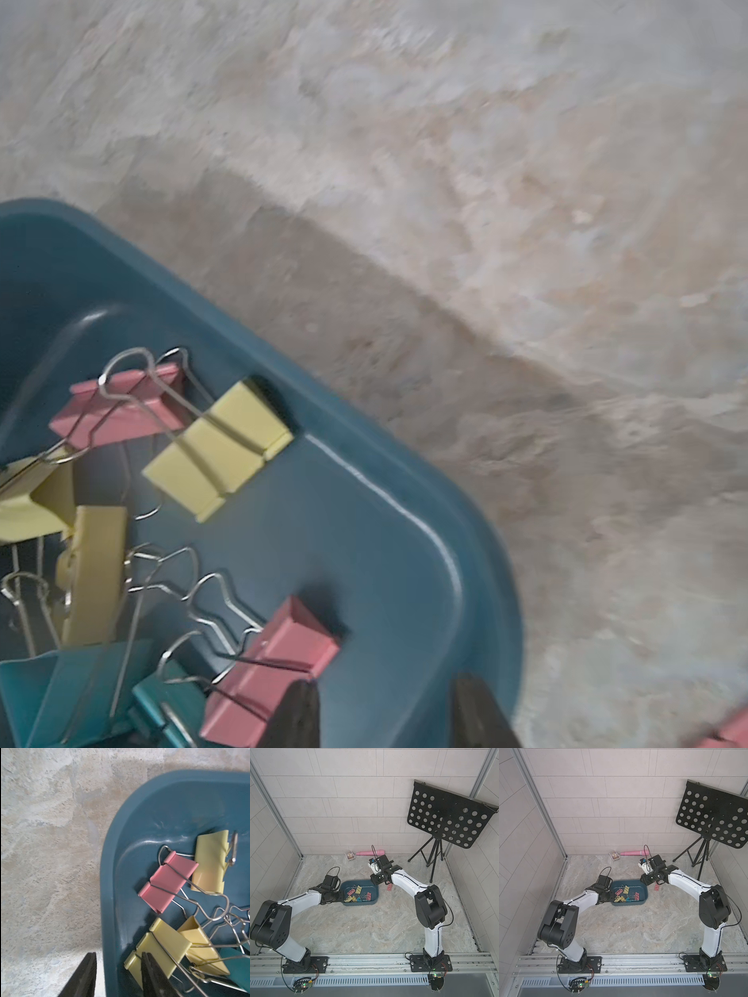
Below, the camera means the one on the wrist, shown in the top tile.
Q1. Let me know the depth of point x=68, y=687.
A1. Point x=68, y=687 sits about 17.9 cm away.

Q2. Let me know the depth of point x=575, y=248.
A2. Point x=575, y=248 sits about 22.3 cm away.

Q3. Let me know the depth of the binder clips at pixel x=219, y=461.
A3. The binder clips at pixel x=219, y=461 sits about 21.4 cm away.

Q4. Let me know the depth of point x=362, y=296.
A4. Point x=362, y=296 sits about 23.7 cm away.

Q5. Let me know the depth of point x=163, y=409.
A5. Point x=163, y=409 sits about 22.1 cm away.

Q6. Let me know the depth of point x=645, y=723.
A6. Point x=645, y=723 sits about 18.3 cm away.

